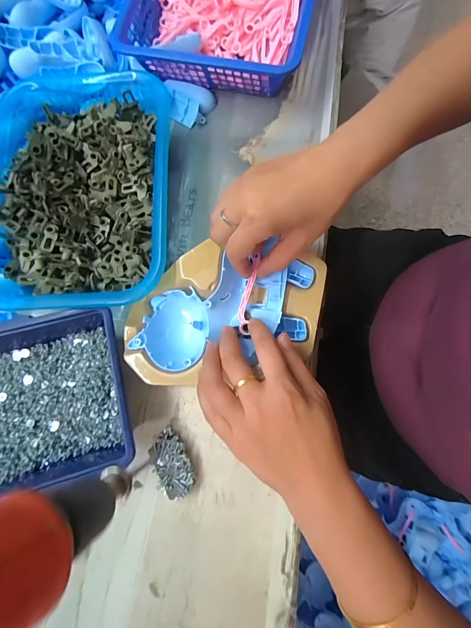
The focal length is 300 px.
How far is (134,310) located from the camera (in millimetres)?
300

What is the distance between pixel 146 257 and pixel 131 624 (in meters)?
0.34

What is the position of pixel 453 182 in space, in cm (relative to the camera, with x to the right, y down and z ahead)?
(78.4, -47.6, 98.1)

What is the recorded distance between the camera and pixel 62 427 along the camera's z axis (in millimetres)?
309

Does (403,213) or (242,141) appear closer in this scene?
(242,141)

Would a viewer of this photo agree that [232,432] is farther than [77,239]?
No

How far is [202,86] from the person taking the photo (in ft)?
1.17

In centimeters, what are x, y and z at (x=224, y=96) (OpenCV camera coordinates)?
(-1.4, -28.3, 36.3)

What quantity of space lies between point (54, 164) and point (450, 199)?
1.20 meters

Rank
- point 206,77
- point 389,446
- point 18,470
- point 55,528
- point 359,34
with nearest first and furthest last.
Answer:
point 55,528 → point 18,470 → point 206,77 → point 389,446 → point 359,34

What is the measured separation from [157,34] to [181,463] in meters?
0.51

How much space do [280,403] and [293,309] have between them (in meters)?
0.10

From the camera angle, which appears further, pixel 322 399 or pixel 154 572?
pixel 154 572

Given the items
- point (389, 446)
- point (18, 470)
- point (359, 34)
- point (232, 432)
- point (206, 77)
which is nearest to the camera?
point (232, 432)

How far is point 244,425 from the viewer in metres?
0.23

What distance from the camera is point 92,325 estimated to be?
314mm

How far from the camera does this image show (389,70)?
0.94m

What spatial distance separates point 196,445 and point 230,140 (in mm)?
346

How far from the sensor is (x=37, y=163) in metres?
0.30

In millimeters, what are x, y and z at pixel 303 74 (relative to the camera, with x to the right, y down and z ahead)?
(86, -304, 347)

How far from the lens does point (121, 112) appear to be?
307 mm

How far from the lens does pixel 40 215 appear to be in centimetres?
30.0

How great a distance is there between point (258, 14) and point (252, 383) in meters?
0.43
